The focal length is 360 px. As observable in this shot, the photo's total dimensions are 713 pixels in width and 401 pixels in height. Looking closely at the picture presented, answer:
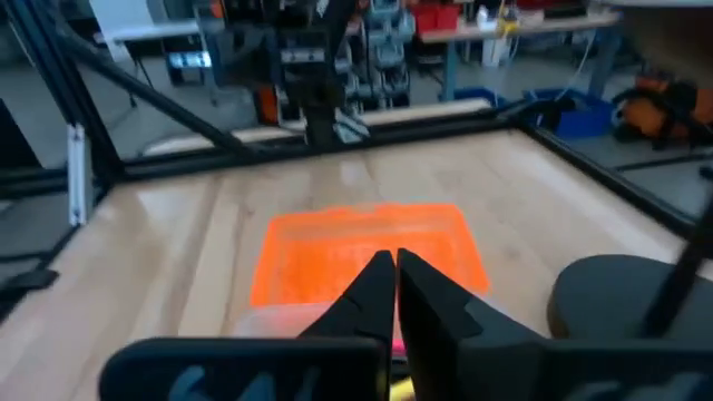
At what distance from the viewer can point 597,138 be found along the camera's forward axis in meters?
2.44

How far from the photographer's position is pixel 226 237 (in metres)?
0.45

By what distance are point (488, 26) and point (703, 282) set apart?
2.25m

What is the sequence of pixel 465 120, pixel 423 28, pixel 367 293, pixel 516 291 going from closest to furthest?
pixel 367 293, pixel 516 291, pixel 465 120, pixel 423 28

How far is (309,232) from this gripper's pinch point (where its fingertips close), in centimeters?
31.0

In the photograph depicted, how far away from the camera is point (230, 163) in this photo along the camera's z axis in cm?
61.1

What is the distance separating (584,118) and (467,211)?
2370 mm

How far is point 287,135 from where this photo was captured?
678mm

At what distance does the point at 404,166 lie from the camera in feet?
1.91

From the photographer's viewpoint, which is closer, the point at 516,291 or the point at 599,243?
the point at 516,291

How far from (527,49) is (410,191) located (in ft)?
13.58

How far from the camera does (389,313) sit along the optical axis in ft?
0.22

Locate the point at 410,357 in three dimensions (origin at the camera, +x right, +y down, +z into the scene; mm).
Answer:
(13, 37, 86)

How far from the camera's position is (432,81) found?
3302 mm

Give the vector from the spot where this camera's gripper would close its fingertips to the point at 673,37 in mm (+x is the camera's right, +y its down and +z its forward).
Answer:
(137, -95, 57)

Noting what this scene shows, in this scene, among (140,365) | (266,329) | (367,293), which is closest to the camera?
(140,365)

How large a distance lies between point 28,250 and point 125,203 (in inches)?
4.97

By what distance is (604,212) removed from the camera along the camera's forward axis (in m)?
0.44

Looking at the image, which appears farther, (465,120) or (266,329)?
(465,120)

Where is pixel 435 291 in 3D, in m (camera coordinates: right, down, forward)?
(0.016, 0.019, 0.076)

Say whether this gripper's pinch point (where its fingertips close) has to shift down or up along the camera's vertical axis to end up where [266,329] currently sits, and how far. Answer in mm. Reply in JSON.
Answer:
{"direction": "down", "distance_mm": 91}

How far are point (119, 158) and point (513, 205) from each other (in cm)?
62.0

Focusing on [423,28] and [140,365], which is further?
[423,28]

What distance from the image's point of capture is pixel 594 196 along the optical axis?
0.47 meters

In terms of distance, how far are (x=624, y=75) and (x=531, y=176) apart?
357.2cm

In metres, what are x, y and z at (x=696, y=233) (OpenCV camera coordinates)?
(0.227, 0.021, 0.238)

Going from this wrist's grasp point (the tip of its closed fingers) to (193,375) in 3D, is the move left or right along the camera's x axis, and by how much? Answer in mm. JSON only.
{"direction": "left", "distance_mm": 27}
